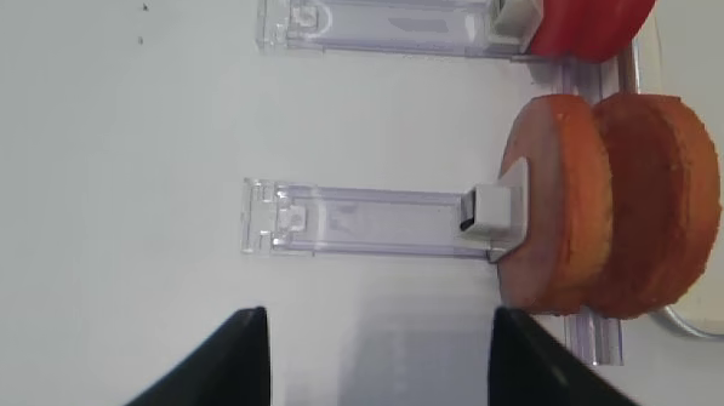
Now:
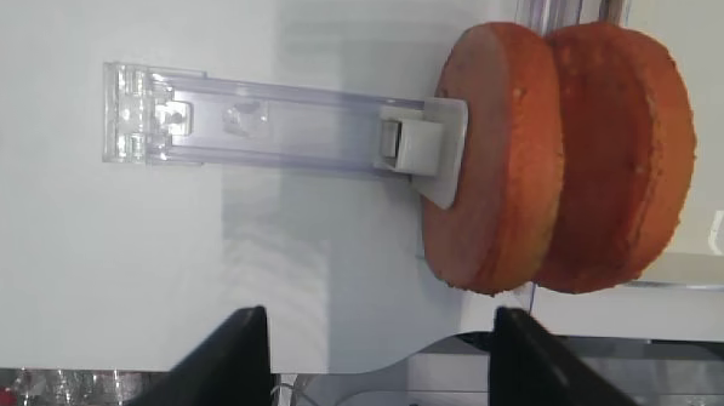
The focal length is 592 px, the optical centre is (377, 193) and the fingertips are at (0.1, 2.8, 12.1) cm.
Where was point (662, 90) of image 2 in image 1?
[674, 109]
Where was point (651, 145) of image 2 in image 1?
[677, 146]
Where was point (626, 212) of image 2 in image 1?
[673, 204]
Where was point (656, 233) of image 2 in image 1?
[703, 216]
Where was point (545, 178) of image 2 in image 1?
[597, 184]
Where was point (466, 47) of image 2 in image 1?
[519, 124]
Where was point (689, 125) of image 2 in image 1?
[703, 131]
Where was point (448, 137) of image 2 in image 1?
[515, 194]
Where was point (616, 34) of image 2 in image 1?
[631, 93]
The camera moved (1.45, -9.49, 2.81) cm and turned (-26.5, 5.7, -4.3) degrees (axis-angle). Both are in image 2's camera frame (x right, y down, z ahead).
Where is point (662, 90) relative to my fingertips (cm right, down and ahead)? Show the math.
Match in image 1: (674, 109)
Lens distortion: small
With the camera's turn undone = (674, 109) rotated by (26.5, -5.7, 4.3) degrees = (667, -176)
Parallax in y = -176 − 90 = -266 px
Pixels from centre = -176 − 193 = -369 px
Depth = (focal length × move down − pixels from centre × move ahead) / parallax = (592 × (-9.49) − (-369) × 2.81) / (-266) = (-5618.08 − (-1036.89)) / (-266) = -4581.19 / (-266) = 17.2 cm
Right of the camera = (x − centre x) × depth / focal length = (662 − 377) × 17.2 / 592 = 8.3 cm
Down from the camera = (y − centre y) × depth / focal length = (90 − 193) × 17.2 / 592 = -3.0 cm
From the fingertips = (right, down, depth) − fingertips = (8.3, -3.0, 17.2) − (0.1, 2.8, 12.1) = (8.2, -5.8, 5.1) cm
Between the fingers? no
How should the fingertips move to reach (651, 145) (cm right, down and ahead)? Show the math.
Match in image 1: (677, 146)
Lens distortion: small
With the camera's turn undone = (677, 146) rotated by (26.5, -5.7, 4.3) degrees = (657, -128)
Parallax in y = -128 − 145 = -273 px
Pixels from centre = -128 − 193 = -321 px
Depth = (focal length × move down − pixels from centre × move ahead) / parallax = (592 × (-9.49) − (-321) × 2.81) / (-273) = (-5618.08 − (-902.01)) / (-273) = -4716.07 / (-273) = 17.3 cm
Right of the camera = (x − centre x) × depth / focal length = (651 − 377) × 17.3 / 592 = 8.0 cm
Down from the camera = (y − centre y) × depth / focal length = (145 − 193) × 17.3 / 592 = -1.4 cm
From the fingertips = (right, down, depth) − fingertips = (8.0, -1.4, 17.3) − (0.1, 2.8, 12.1) = (7.9, -4.2, 5.2) cm
Between the fingers? no
